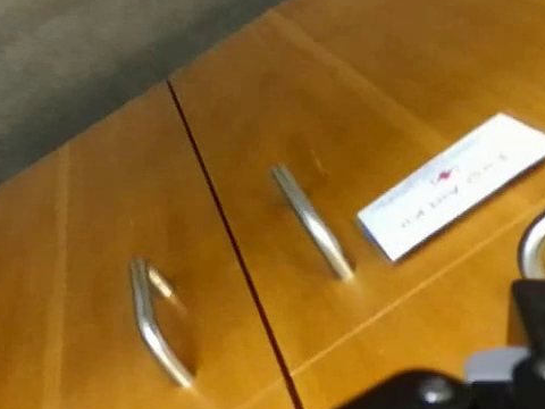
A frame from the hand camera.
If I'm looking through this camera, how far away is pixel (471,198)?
about 37.2 cm
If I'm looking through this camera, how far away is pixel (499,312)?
about 30.3 cm
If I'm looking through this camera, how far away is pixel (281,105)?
about 60.3 cm
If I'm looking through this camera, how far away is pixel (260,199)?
about 49.2 cm
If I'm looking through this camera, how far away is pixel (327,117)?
about 54.3 cm
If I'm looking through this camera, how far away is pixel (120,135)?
about 75.0 cm
